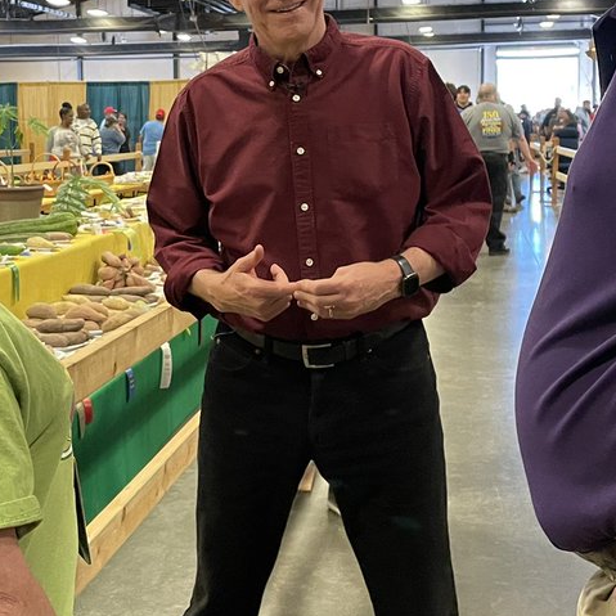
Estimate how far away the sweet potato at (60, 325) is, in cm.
378.5
